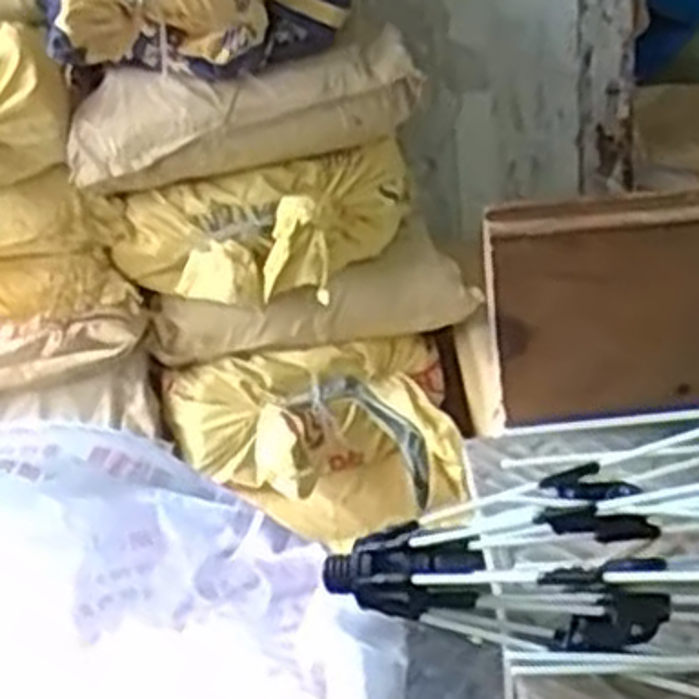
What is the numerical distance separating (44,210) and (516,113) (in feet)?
3.101

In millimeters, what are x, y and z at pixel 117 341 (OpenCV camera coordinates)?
(-304, -11, 1600)

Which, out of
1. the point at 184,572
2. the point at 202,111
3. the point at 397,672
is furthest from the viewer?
the point at 202,111

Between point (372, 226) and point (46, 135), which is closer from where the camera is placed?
point (46, 135)

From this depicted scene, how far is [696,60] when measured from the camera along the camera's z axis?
261.9 centimetres

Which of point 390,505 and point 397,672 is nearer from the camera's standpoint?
point 397,672

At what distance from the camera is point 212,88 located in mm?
1502

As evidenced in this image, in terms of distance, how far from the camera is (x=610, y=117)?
7.040ft

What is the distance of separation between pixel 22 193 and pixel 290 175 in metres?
0.346

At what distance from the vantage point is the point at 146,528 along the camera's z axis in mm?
823

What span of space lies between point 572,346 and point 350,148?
1.120 m

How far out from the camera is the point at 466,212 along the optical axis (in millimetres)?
2217

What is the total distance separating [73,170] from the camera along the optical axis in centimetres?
150.4

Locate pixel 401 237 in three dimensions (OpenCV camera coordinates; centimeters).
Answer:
(7.3, -15.6, 169.7)

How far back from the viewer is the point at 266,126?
147.5 centimetres

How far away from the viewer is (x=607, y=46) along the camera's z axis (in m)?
2.104

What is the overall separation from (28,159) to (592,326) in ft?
3.765

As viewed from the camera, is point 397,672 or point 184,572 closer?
point 397,672

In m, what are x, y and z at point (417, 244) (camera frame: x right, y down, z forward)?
(0.096, -0.147, 1.711)

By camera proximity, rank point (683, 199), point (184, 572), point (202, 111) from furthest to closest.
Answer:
1. point (202, 111)
2. point (184, 572)
3. point (683, 199)

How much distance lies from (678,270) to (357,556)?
0.185 metres

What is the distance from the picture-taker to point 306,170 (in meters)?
1.603

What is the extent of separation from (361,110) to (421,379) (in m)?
0.428
